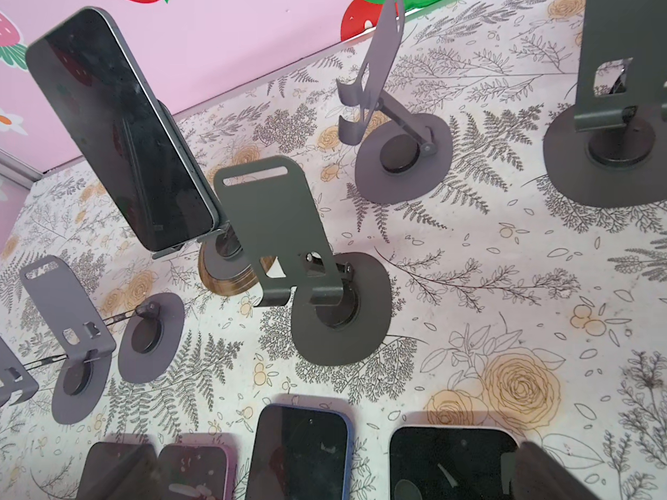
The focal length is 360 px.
What offset, measured in the gripper's frame, separates the fingertips from the grey phone stand at (627, 149)? Answer in centimeters.
Answer: The fingertips need to go 18.0 cm right, 4.4 cm up and 16.2 cm forward.
How far off is the pink-edged phone at (197, 470) from the fingertips in each gripper direction? Answer in centimeters.
Answer: Move 9.7 cm left, 15.6 cm down and 10.7 cm forward.
How far apart sideways are the gripper tips and the floral-print cloth at (649, 336), and in what direction? Answer in centimeters.
Answer: 16.3 cm right, more or less.
How far ahead along the tool axis is the floral-print cloth at (649, 336) from the TCP? Answer in centimeters.
Answer: 8.6 cm along the approach axis.
